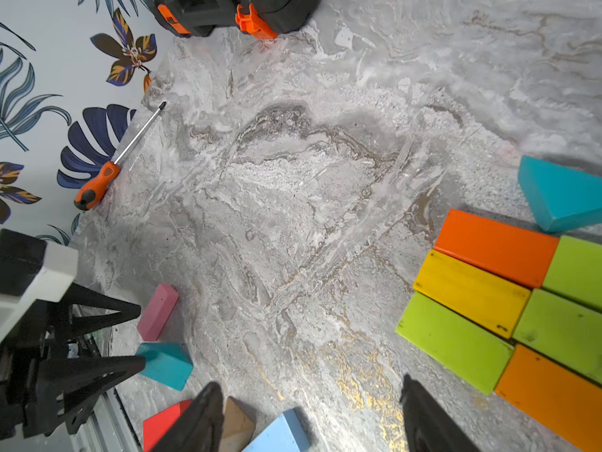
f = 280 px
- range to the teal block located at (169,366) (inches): 11.2
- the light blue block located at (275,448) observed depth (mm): 208
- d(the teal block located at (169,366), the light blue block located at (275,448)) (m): 0.145
